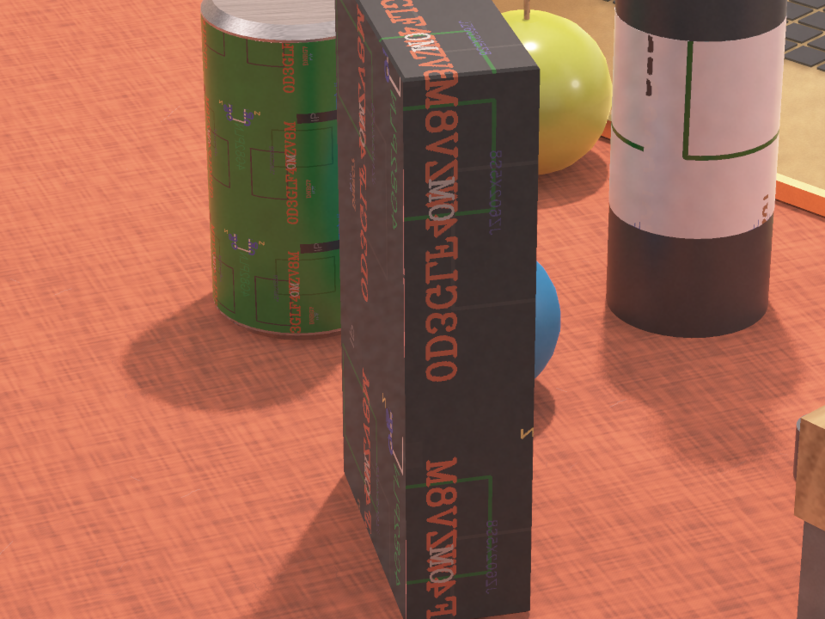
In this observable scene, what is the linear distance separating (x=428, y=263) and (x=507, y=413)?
0.06 m

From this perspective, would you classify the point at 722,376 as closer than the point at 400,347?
No

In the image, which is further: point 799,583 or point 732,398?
point 732,398

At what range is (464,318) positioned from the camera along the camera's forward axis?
2.557ft

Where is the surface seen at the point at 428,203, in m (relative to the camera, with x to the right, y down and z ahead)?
(0.004, -0.030, 0.760)

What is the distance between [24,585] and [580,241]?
0.30 meters

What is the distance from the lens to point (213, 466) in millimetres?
909

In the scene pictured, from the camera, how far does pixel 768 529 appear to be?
34.39 inches

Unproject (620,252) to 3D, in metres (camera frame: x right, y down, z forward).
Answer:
(0.075, -0.021, 0.989)

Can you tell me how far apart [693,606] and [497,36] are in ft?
0.63

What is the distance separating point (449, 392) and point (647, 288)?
0.690 feet

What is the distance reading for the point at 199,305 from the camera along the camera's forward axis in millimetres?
1011

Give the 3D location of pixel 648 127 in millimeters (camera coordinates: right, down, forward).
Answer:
(83, -64, 956)

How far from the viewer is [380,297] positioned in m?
0.81

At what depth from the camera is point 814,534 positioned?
0.81 m

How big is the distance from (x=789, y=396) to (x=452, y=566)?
183mm

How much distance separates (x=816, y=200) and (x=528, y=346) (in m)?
0.31

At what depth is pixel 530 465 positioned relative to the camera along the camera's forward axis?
31.79 inches

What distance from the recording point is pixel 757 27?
0.94 meters

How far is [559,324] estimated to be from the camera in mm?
934
